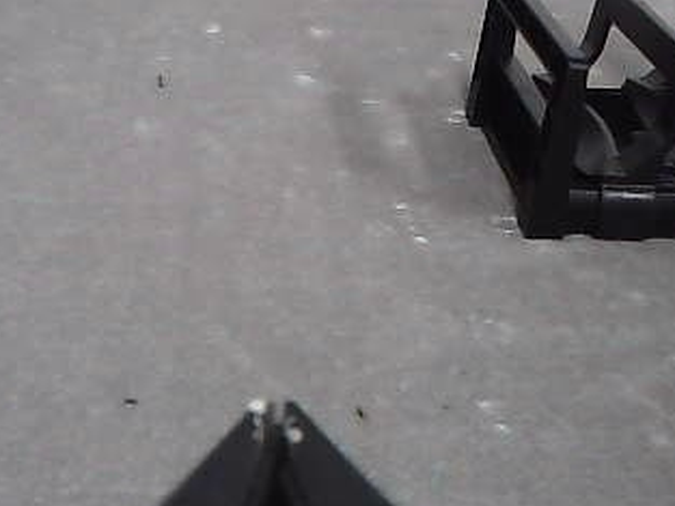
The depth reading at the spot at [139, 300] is 353 mm.
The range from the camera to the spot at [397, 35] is 604 mm.
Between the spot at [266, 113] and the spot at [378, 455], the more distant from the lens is the spot at [266, 113].
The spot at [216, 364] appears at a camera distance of 328 mm.
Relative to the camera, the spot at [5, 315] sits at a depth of 336 mm.
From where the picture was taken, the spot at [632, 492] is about 299 mm away.
